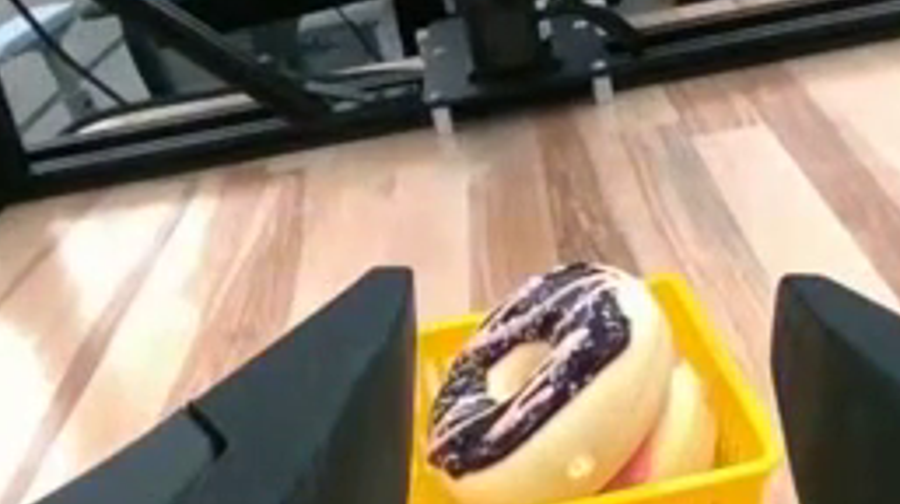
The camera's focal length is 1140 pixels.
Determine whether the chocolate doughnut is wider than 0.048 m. Yes
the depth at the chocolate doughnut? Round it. Roughly 0.31 m
